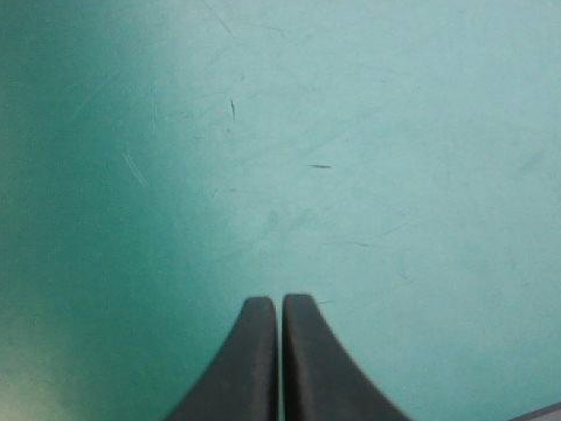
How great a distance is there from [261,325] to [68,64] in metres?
0.223

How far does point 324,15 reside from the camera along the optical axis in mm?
292

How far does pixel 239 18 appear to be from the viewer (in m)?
0.289

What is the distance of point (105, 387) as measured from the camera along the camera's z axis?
0.246 metres

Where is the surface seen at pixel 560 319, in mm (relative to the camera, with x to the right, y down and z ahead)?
(124, 48, 261)

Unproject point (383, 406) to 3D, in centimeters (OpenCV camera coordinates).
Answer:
(1.4, 2.6, 7.8)

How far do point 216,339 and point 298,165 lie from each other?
3.44 inches

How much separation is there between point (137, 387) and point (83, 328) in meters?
0.034

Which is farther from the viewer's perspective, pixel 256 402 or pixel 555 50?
pixel 555 50

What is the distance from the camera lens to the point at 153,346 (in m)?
0.251

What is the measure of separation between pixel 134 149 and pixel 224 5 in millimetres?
88

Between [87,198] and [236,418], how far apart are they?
208mm

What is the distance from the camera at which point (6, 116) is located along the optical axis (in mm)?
271

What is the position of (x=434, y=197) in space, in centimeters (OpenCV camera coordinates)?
(7.2, -0.6, 27.2)

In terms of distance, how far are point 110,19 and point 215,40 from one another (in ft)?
0.176

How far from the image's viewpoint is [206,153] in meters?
0.272

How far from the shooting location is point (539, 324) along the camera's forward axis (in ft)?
0.855

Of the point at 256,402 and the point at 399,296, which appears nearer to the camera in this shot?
the point at 256,402

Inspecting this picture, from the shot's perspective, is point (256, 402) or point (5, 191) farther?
point (5, 191)

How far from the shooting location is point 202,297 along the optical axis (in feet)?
0.841

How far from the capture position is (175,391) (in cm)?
24.7
